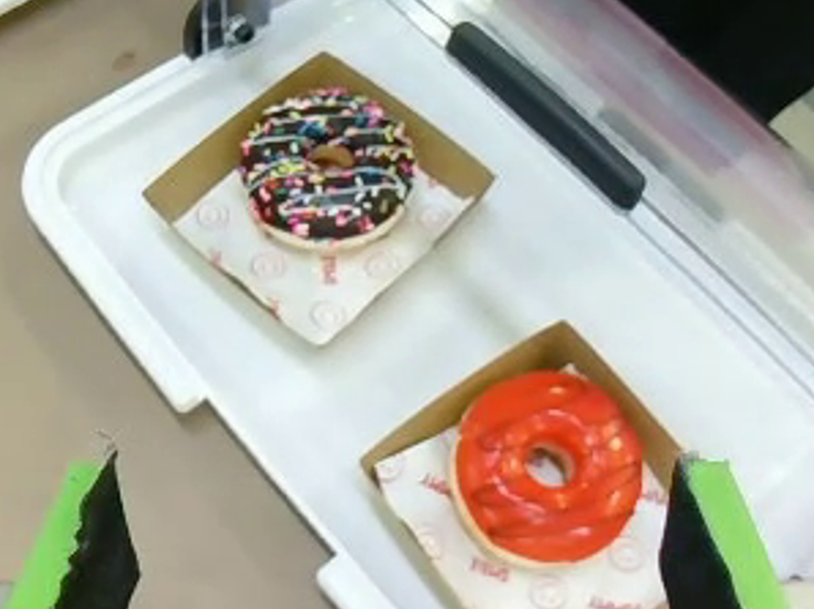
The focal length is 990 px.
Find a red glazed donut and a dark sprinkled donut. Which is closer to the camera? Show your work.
Red glazed donut: pixel (553, 419), depth ≈ 44.9 cm
Dark sprinkled donut: pixel (329, 162), depth ≈ 52.1 cm
Depths: 44.9 < 52.1
Closer to the camera: red glazed donut
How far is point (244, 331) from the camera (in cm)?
49.9
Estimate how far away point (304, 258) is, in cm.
52.2
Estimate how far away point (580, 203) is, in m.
0.560
